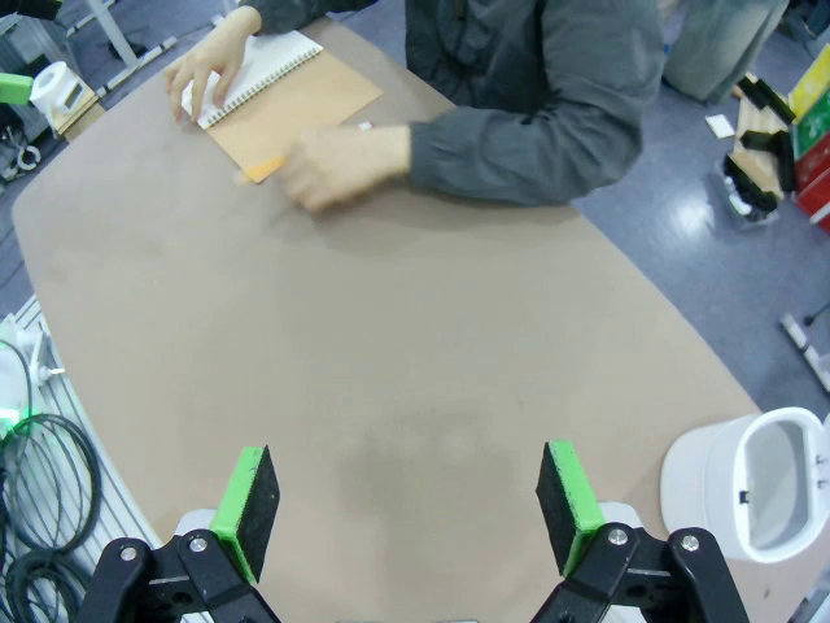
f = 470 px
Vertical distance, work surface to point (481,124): 0.08 metres
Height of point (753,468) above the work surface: 0.03 metres
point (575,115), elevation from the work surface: 0.09 metres
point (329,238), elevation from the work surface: 0.00 metres
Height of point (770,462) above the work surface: 0.06 metres
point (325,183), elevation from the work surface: 0.05 metres
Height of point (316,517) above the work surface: 0.00 metres
